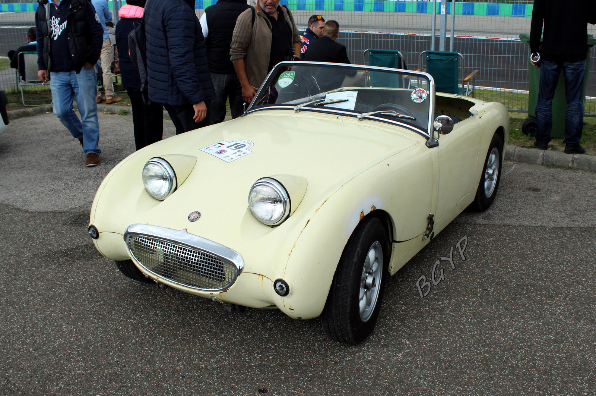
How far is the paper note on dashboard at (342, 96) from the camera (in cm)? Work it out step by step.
Edge pixels: (325, 97), (355, 100)
Real size ≈ 21.5 cm
Apparent size = sqrt((355 - 325)^2 + (100 - 97)^2) = 30 px
Focal length ≈ 510 px
Depth = focal length * real size / apparent size = 510 * 21.5 / 30 = 365.5 cm
